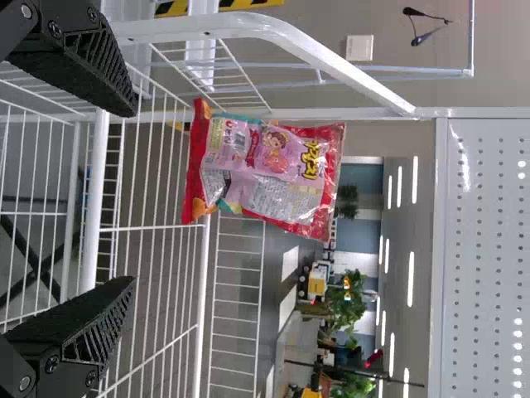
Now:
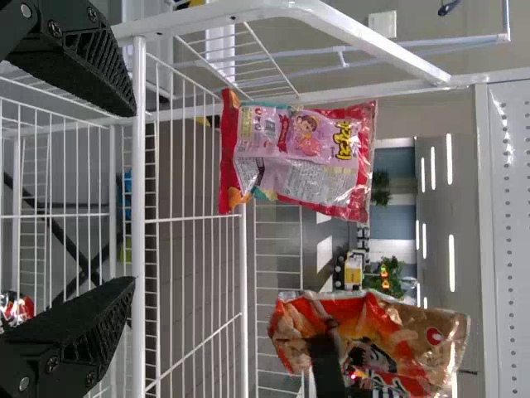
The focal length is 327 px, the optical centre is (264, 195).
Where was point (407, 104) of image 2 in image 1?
[378, 125]
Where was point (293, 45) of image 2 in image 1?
[274, 56]
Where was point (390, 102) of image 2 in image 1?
[361, 123]
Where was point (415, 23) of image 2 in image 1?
[390, 49]
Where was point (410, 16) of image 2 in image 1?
[386, 43]
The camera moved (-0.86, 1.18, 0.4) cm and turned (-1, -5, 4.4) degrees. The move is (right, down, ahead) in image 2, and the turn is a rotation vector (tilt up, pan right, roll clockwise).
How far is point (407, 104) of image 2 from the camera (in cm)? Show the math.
Same point in image 1: (378, 125)
Lens distortion: small
With the camera's turn undone = (378, 125) rotated by (1, 5, -4.4) degrees = (405, 106)
Parallax in x = 405 - 407 = -2 px, too small to triangulate
Estimated depth: about 148.0 cm
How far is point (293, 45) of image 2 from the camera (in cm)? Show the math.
Same point in image 1: (274, 56)
Lens distortion: small
With the camera's turn undone = (274, 56) rotated by (1, 5, -4.4) degrees = (292, 47)
Parallax in y = 47 - 45 = 2 px, too small to triangulate
Estimated depth: about 158.4 cm
